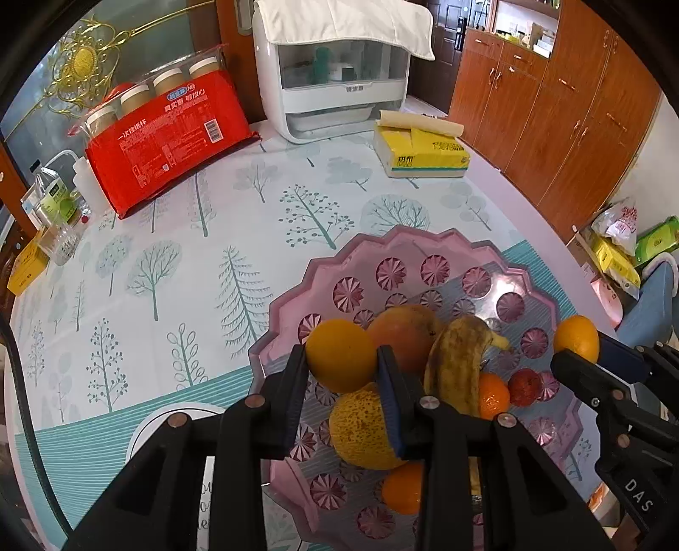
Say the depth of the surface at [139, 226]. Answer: Somewhere near 326 millimeters.
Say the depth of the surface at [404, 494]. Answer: Somewhere near 127 millimeters.
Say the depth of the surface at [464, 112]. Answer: Somewhere near 1522 millimeters.
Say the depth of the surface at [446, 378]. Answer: Somewhere near 131 millimeters.
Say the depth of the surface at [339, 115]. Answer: Somewhere near 388 millimeters.
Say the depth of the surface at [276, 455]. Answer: Somewhere near 67 millimeters.
